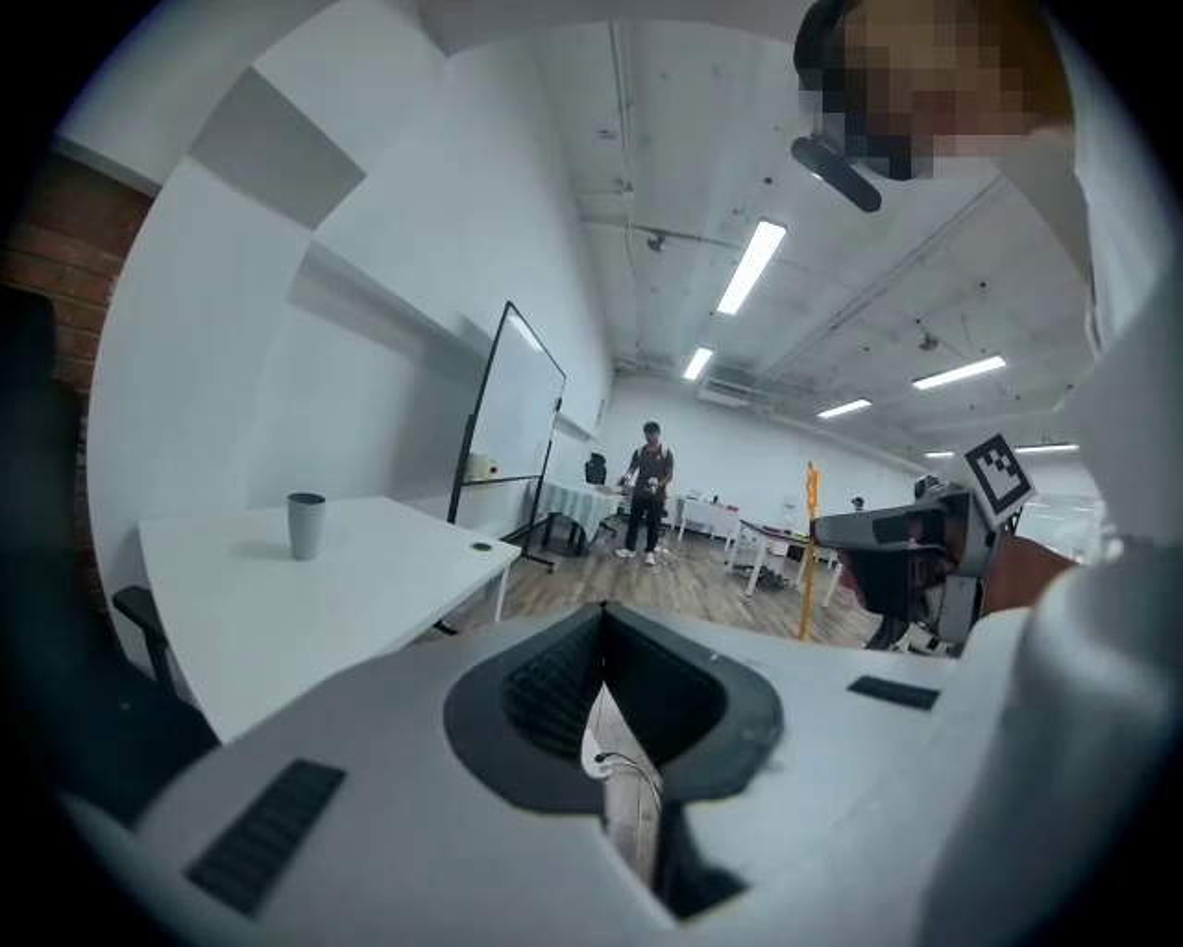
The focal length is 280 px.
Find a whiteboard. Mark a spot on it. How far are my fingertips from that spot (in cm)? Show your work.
Where the fingertips would meet: at (613, 598), depth ≈ 11.0 cm
Whiteboard: at (524, 380), depth ≈ 156.4 cm
Ahead = object depth - fingertip depth = 156.4 - 11.0 = 145.4 cm
Right of the fingertips ≈ -41.7 cm
Down from the fingertips ≈ -58.0 cm
Distance = √(ahead² + right² + down²) = √(145.4² + (-41.7)² + (-58.0)²) = 162.0 cm
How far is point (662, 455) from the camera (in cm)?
314.2
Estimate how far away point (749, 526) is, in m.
3.104
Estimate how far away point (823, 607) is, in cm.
250.6
